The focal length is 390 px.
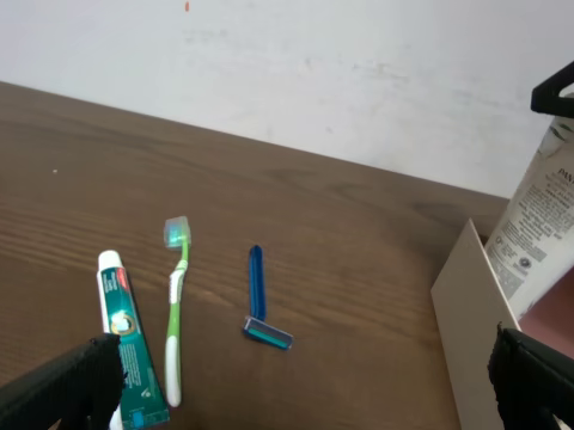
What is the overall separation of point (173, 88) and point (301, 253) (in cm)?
35.0

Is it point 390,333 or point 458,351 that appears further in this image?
point 390,333

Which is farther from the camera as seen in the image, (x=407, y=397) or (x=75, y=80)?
(x=75, y=80)

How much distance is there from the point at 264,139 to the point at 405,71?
0.23 meters

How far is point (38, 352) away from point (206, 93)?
1.407 feet

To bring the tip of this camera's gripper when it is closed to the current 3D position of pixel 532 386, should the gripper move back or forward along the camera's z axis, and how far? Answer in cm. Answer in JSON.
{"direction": "back", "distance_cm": 1.8}

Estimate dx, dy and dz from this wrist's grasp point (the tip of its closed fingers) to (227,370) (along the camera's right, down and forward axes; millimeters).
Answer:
(-44, 76, 179)

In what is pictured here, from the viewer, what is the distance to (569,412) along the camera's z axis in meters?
0.07

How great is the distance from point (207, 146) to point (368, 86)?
24.8 cm

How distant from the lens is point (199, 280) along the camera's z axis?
1.121 ft

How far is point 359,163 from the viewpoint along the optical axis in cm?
62.0

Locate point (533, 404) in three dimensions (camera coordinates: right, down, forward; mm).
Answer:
(51, 39, 78)

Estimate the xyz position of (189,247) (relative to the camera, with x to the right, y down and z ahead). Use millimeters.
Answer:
(-93, 31, 374)

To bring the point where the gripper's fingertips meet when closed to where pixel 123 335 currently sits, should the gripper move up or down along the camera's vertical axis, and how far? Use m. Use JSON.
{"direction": "down", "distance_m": 0.046}

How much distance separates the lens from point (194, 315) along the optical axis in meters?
0.31

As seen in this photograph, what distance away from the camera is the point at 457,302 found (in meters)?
0.32

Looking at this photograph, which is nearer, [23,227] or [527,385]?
[527,385]

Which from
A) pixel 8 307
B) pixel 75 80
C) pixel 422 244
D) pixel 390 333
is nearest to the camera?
pixel 8 307

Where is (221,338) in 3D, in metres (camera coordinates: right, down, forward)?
(-0.049, 0.094, 0.296)

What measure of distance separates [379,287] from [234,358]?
165 millimetres

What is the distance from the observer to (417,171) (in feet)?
2.02

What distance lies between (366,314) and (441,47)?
38.5 centimetres

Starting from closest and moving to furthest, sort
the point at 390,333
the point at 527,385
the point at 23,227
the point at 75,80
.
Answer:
the point at 527,385 < the point at 390,333 < the point at 23,227 < the point at 75,80

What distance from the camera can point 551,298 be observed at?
0.36 meters

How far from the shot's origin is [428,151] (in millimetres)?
597

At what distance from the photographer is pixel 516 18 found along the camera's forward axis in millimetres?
488

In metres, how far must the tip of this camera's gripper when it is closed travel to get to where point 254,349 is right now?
0.21
